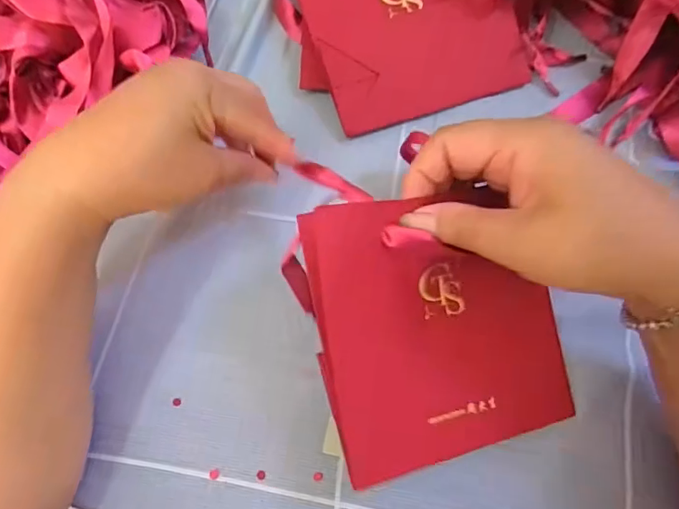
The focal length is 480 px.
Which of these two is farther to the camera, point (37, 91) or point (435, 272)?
point (37, 91)

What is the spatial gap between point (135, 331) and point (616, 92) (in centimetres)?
36.5

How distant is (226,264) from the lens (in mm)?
308

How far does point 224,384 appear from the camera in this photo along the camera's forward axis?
28.4 cm

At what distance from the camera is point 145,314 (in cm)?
29.7

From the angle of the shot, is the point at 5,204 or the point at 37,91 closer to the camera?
the point at 5,204

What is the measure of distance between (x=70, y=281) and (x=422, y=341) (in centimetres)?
17.7

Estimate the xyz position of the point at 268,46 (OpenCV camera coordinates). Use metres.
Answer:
(-0.056, -0.159, 0.374)

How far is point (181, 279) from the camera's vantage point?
0.305 metres

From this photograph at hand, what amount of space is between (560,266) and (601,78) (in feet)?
0.721

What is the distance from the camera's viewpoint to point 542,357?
27.7 centimetres

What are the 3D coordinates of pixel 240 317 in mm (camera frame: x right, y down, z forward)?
(-63, 41, 300)

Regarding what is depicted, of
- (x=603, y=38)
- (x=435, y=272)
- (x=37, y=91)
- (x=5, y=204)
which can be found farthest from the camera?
(x=603, y=38)

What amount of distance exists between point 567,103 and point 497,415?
0.229 m

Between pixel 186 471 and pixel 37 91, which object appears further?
pixel 37 91

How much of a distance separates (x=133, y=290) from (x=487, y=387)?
22.3 centimetres

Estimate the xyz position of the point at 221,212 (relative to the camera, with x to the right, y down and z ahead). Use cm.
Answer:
(-7.9, -2.7, 31.4)

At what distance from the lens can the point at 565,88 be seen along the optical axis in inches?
14.27

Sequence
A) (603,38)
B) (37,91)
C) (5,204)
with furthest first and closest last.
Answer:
(603,38), (37,91), (5,204)

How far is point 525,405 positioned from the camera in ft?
0.885

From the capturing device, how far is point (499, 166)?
214 millimetres

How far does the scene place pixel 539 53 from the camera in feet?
1.177

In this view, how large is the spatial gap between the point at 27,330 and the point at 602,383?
1.007 ft
